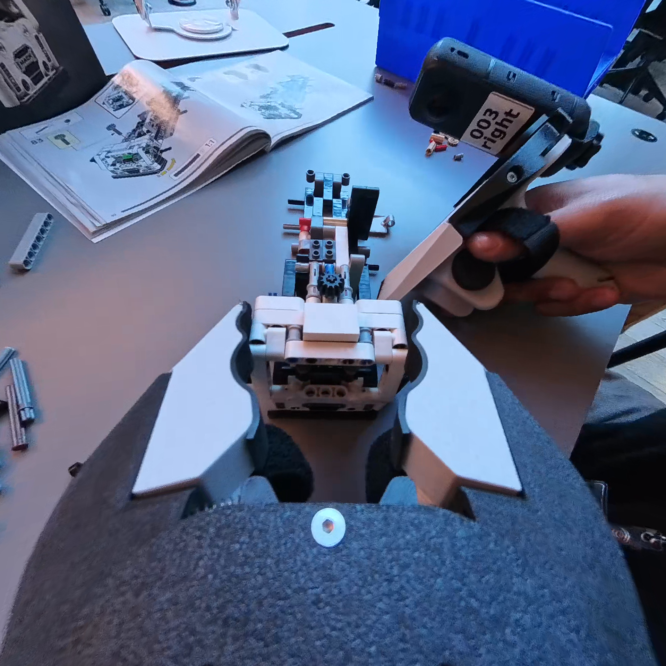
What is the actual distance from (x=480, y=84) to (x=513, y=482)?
9.01 inches

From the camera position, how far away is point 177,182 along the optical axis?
25.3 cm

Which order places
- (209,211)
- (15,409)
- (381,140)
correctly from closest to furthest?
(15,409) < (209,211) < (381,140)

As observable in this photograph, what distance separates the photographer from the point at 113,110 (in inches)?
11.34

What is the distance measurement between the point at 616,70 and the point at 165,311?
12.679 ft

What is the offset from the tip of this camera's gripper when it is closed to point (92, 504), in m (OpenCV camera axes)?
(-0.048, 0.049, -0.096)

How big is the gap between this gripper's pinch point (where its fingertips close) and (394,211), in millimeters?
166

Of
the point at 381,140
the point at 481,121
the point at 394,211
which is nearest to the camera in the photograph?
the point at 481,121

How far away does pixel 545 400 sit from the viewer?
188 millimetres

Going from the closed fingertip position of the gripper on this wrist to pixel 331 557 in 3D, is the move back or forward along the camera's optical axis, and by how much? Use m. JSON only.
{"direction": "back", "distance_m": 0.107}

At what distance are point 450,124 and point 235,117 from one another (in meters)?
0.206

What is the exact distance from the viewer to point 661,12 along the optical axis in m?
2.038

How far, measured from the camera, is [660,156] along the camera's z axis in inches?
14.61

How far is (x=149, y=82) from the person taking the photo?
0.954 ft

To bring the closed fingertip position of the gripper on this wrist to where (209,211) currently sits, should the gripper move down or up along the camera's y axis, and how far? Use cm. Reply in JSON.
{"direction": "up", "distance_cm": 9.3}

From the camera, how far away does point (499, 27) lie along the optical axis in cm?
31.7

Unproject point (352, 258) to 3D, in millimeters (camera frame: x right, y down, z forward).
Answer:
(11, -44, 163)

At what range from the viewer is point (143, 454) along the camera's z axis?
0.065 meters

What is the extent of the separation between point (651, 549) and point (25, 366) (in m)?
0.385

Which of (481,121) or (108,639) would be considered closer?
(108,639)

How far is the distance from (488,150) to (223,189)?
0.226m

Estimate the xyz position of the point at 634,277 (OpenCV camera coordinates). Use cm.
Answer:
(18.4, -3.4, 17.1)

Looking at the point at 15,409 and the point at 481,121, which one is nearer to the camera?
the point at 15,409

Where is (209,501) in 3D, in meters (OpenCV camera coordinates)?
(-0.028, 0.038, 0.063)

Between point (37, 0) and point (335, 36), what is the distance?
41.1cm

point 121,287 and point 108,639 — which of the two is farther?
point 121,287

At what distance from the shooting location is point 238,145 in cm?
26.8
